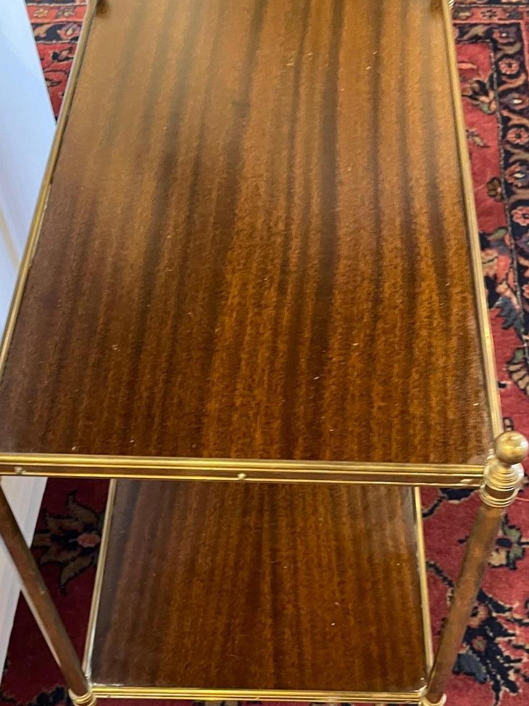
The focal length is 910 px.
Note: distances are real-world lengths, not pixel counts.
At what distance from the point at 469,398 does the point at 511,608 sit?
51cm

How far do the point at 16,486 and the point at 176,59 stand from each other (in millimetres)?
489

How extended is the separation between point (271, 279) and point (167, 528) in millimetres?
335

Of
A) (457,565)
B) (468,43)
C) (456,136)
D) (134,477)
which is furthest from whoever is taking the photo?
(468,43)

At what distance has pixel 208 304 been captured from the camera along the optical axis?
2.26 feet

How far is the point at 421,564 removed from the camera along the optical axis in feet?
2.90

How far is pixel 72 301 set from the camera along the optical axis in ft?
2.27

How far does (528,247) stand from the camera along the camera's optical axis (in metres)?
1.41

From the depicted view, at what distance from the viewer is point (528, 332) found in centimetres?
130

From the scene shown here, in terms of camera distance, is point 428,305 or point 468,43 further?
point 468,43

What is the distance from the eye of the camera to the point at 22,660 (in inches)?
39.4

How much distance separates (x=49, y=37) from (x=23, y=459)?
134 cm

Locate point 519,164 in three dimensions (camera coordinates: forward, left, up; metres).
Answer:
(1.53, -0.42, 0.31)

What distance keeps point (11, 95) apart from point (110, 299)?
1.54ft

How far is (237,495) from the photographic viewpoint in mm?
939

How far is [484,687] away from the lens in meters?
0.97

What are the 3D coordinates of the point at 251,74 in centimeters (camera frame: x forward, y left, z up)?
(87, 1, 26)

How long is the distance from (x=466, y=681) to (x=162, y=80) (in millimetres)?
698

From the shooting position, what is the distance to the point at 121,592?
87cm

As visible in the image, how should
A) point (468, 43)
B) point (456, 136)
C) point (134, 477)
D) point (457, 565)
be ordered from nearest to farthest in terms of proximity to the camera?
1. point (134, 477)
2. point (456, 136)
3. point (457, 565)
4. point (468, 43)

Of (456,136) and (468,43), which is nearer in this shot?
(456,136)

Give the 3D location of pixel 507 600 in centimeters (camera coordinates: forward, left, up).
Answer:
(104, -28, -29)

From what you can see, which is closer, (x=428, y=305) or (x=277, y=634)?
(x=428, y=305)
